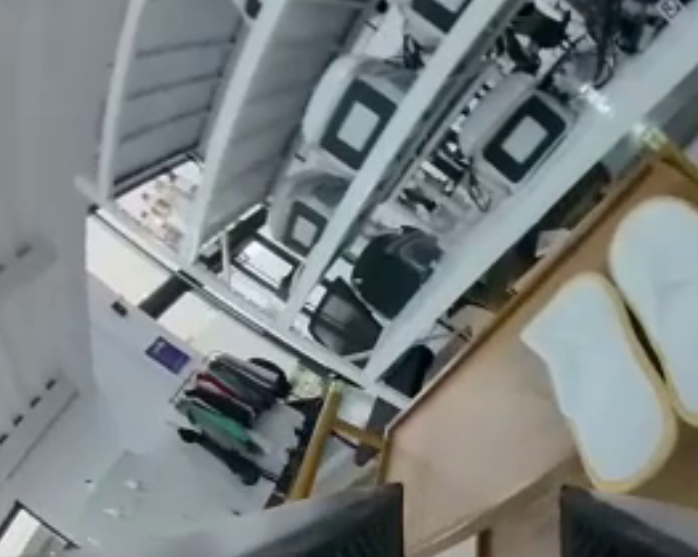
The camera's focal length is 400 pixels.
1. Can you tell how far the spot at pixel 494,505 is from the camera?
About 0.33 m
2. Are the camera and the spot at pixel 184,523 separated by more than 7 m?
No
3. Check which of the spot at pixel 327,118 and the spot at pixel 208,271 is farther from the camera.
The spot at pixel 208,271
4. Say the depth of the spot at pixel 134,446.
About 3.84 m
